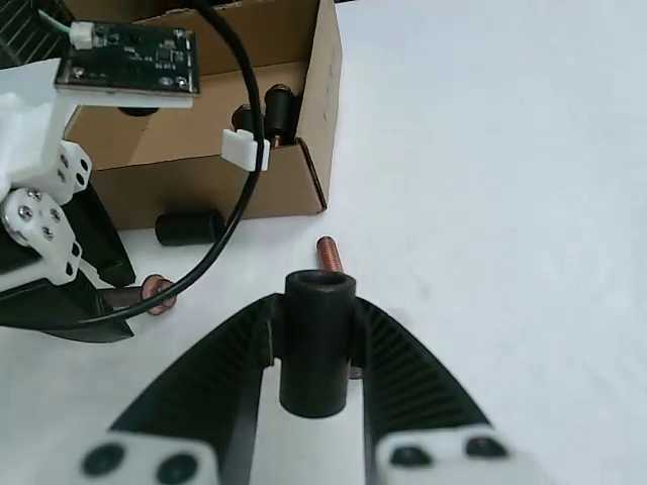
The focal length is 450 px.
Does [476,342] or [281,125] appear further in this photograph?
[281,125]

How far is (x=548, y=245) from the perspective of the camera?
0.704 feet

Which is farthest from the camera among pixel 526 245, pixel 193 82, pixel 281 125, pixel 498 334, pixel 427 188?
pixel 281 125

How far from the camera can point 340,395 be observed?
0.131 m

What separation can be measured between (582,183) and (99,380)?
25.8cm

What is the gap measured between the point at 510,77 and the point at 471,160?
76 millimetres

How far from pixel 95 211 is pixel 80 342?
0.071 metres

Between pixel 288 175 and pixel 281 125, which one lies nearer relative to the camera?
pixel 288 175

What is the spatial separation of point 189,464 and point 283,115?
0.795ft

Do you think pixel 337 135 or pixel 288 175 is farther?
pixel 337 135

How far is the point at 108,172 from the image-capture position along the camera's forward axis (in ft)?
0.780

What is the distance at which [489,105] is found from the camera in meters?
0.279

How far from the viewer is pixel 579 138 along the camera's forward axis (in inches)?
9.78

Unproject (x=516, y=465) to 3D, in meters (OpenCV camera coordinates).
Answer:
(0.029, 0.036, 0.073)

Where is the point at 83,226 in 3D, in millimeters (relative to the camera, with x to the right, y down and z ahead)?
(-117, -8, 215)

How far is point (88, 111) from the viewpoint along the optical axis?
28.4 cm

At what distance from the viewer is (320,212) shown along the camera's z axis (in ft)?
0.840

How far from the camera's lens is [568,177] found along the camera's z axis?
0.771 ft

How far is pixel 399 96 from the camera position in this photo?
30.2 cm

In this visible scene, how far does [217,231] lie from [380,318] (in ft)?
0.502

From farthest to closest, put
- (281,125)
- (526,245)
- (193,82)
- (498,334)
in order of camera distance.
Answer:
(281,125), (526,245), (498,334), (193,82)

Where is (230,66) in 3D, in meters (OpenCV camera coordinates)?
(-0.079, -0.137, 0.354)
